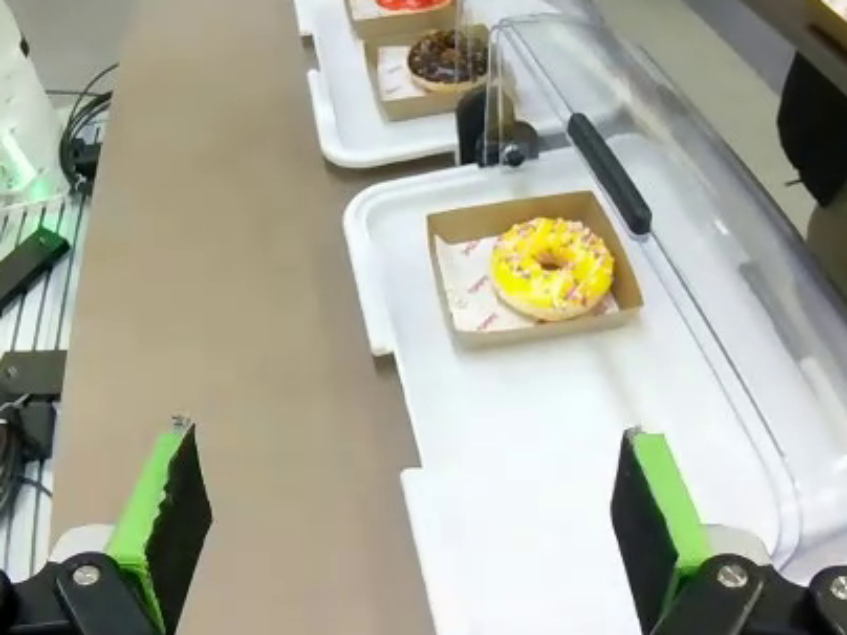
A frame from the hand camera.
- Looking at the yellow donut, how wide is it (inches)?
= 3.6
